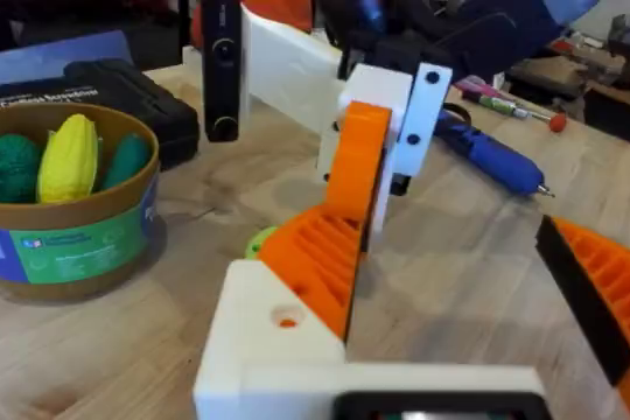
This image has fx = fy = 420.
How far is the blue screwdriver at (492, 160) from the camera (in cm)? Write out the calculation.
Real span ≈ 4.5 cm
Edges: (485, 173), (503, 144)
Span in pixels = √((503 - 485)² + (173 - 144)²) = 34 px
Distance from the camera = focal length · real span / span in pixels = 420 · 4.5 / 34 = 55.6 cm
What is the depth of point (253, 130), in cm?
56.6
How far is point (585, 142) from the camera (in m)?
0.775
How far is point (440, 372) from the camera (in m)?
0.082
